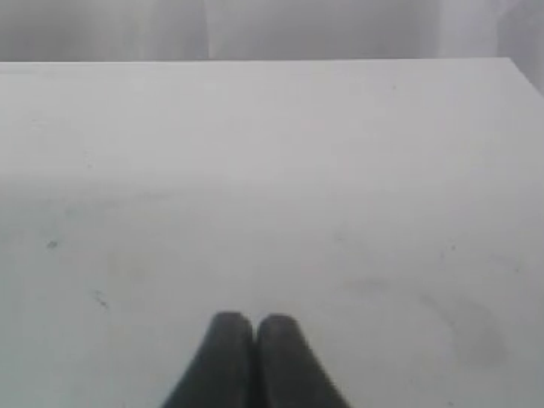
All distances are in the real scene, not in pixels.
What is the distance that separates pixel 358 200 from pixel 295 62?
10.09 inches

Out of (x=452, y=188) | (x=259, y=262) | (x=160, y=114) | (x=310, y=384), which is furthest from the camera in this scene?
(x=160, y=114)

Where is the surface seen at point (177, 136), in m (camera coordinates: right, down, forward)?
(-0.077, -0.054, 0.599)

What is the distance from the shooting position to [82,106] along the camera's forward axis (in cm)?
64.8

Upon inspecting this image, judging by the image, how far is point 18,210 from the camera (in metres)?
0.506

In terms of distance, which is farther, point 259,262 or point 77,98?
point 77,98

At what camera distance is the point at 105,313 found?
1.369ft

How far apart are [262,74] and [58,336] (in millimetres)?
379

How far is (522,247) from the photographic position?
477mm

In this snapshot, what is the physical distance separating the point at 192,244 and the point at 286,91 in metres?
0.247

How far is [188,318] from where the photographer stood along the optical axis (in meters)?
0.416

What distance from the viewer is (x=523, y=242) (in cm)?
48.0

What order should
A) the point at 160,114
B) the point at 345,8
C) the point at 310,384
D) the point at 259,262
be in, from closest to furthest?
the point at 310,384, the point at 259,262, the point at 160,114, the point at 345,8

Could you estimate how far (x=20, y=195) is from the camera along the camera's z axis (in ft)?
1.708

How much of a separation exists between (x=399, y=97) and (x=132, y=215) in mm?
286

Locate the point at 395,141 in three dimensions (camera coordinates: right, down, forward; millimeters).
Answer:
(98, -50, 598)

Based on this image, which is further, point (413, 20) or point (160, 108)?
point (413, 20)

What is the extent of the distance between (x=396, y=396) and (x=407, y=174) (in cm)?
21.7

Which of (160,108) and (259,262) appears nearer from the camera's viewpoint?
(259,262)

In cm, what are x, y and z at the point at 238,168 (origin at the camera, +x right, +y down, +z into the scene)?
(-2.6, -2.7, 55.7)

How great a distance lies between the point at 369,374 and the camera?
38.3 cm

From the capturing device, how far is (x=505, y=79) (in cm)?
70.2

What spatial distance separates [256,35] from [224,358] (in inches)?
28.64
